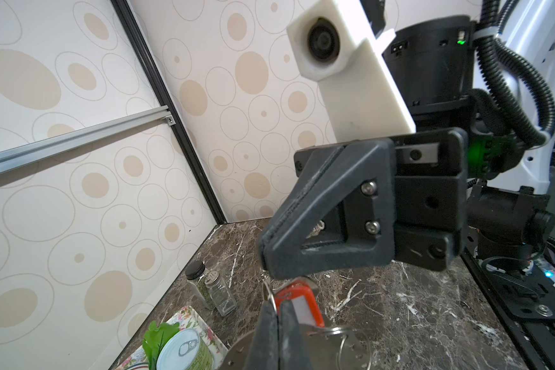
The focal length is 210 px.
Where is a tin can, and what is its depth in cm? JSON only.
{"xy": [186, 361], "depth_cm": 34.2}
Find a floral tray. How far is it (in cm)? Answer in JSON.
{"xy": [188, 319], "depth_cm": 49.4}
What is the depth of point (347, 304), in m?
0.40
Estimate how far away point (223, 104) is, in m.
0.70
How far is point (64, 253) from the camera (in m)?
0.45
